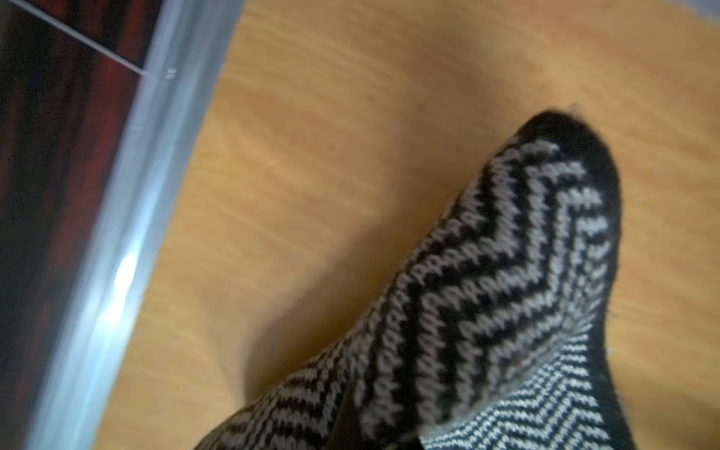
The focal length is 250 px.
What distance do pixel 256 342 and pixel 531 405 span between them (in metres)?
0.17

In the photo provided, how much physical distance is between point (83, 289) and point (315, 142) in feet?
0.69

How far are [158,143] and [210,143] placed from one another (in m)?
0.06

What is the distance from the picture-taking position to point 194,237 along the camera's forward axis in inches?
6.62

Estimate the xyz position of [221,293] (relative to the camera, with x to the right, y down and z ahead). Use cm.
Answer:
(-9.6, 4.3, 17.0)

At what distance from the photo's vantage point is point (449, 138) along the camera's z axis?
0.524 ft

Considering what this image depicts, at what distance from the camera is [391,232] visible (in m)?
0.17

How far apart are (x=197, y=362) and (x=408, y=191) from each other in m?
0.18

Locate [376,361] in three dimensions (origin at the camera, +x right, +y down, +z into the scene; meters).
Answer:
(0.004, 0.034, 0.067)

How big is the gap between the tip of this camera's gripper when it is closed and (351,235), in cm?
8.3

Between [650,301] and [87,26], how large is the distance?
400 millimetres

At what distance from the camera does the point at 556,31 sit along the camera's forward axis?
154 mm

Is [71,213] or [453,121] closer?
[453,121]

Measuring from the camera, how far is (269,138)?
0.529ft

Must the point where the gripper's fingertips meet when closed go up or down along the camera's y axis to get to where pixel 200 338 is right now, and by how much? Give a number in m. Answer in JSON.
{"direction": "down", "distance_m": 0.023}

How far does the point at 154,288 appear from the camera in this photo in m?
0.17

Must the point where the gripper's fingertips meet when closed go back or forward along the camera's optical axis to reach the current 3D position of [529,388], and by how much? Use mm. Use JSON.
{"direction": "forward", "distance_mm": 32}

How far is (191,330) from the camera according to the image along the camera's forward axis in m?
0.17

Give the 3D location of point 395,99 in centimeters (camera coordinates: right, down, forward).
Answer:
(2.0, -7.3, 15.8)

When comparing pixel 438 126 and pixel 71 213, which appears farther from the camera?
pixel 71 213

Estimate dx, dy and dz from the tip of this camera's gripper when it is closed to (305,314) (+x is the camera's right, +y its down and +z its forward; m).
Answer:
(-0.039, 0.007, 0.075)

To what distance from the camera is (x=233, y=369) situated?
175 millimetres

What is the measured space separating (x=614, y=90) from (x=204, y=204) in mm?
270

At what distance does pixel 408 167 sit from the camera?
16.1cm
